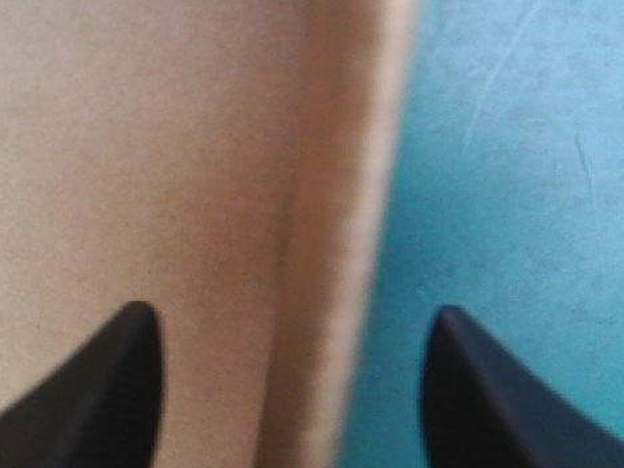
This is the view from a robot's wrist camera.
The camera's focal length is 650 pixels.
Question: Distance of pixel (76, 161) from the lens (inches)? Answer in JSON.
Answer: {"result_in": 6.0}

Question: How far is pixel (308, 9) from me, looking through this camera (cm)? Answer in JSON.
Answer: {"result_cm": 14.0}

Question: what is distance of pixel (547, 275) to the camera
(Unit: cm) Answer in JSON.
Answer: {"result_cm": 15.8}

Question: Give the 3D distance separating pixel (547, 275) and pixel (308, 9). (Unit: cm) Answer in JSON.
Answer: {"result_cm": 8.3}

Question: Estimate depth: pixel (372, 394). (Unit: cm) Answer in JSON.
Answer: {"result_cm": 17.1}

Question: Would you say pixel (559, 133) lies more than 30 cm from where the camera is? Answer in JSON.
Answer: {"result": false}

